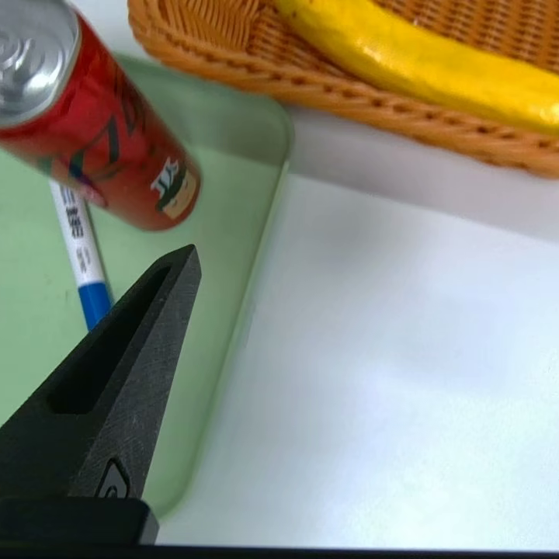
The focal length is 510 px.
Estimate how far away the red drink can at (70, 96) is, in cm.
19.0
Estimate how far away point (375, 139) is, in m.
0.33
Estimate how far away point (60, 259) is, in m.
0.30
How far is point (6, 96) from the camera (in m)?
0.17
